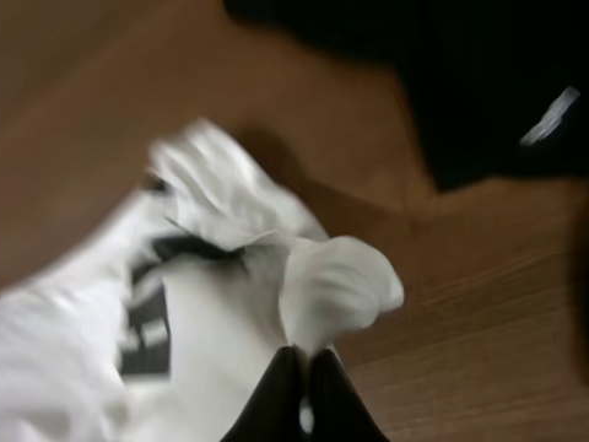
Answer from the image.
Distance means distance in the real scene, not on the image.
The estimated distance from point (x=491, y=337) to point (x=387, y=91) is 18.6 centimeters.
Taking depth into account, point (x=491, y=403) and point (x=460, y=285) are 7.3 centimeters apart.
Point (x=523, y=264) appears at a camera distance of 24.2 centimeters.
Checking point (x=460, y=285) against point (x=287, y=20), the farther from the camera turns out to be point (x=287, y=20).
The image puts point (x=293, y=190) at a depth of 31.9 centimeters.
A string stretched from point (x=293, y=190) to point (x=287, y=20) would measure 13.6 centimeters.
